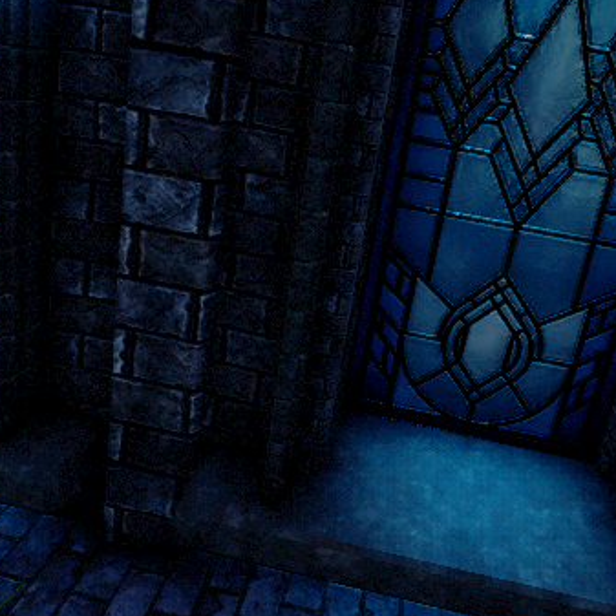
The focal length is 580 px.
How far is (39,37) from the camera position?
224cm

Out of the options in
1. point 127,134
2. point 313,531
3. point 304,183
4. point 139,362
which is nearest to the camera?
point 304,183

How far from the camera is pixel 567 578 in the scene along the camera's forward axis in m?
2.50

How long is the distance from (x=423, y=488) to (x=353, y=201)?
140 cm

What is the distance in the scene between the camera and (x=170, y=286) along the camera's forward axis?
2590mm

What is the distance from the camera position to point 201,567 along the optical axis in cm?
314

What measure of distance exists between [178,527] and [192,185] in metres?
1.44

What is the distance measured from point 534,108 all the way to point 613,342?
120cm

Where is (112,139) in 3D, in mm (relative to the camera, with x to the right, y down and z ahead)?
(-816, -721, 2453)

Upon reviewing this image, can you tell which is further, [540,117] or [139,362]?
[139,362]

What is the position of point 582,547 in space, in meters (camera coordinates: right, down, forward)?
(1.20, 1.01, 2.63)

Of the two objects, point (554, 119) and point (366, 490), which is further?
point (366, 490)

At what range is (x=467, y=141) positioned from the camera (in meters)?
2.54

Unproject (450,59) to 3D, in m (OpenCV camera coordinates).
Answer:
(0.63, -1.10, 2.41)

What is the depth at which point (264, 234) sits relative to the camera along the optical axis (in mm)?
2486

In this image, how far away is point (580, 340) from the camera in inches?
111

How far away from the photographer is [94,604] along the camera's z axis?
9.54 feet

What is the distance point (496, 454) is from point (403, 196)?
1.40 m

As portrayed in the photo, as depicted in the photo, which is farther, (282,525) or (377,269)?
(377,269)

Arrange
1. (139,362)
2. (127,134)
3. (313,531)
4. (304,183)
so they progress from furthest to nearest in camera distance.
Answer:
(139,362) → (313,531) → (127,134) → (304,183)

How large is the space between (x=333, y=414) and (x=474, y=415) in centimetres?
73

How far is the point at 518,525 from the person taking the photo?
8.84 feet

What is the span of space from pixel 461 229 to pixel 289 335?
1000 millimetres
